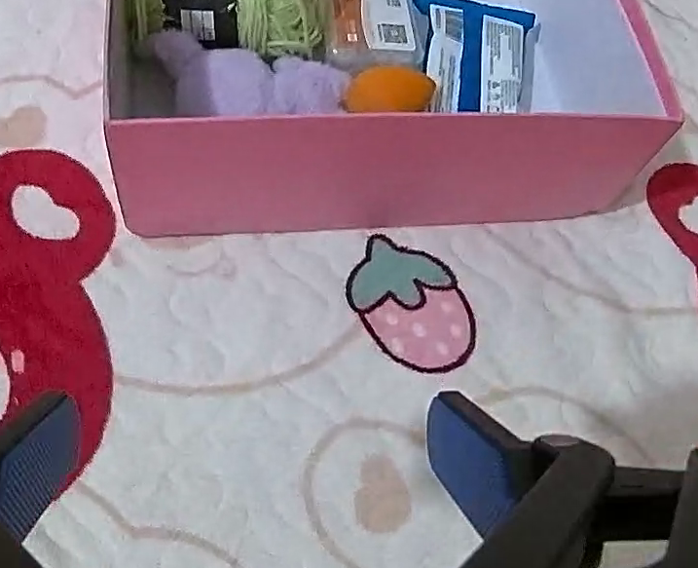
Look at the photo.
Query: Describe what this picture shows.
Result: A gripper with two jaws is over a white quilted cloth printed with strawberry and heart designs, facing an open pink box that holds a purple plush, an orange object and some packaged items.
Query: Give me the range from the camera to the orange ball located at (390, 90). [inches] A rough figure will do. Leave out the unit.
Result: 16
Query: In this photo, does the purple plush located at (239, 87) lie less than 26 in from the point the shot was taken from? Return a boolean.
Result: true
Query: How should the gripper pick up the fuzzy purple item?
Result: Close the jaws gently around its soft body and lift it straight up until it clears the box.
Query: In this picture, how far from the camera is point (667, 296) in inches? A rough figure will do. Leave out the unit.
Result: 16
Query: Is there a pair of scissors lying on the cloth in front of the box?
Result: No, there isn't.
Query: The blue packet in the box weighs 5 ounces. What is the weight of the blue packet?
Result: 5 ounces
